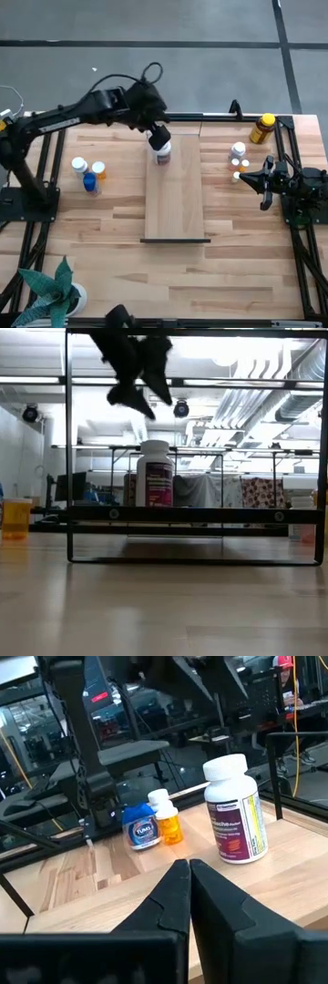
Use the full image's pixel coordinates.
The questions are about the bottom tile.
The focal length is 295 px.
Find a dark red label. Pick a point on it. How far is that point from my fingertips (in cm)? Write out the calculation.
Where the fingertips would meet: at (193, 871), depth ≈ 10.9 cm
Dark red label: at (233, 812), depth ≈ 33.8 cm
Forward = object depth - fingertip depth = 33.8 - 10.9 = 22.9 cm
Right of the fingertips ≈ 6.9 cm
Down from the fingertips ≈ -2.9 cm
Straight-line distance = √(forward² + right² + down²) = √(22.9² + 6.9² + (-2.9)²) = 24.1 cm
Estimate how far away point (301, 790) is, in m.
2.890
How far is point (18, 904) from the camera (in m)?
0.388
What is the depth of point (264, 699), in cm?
229.9
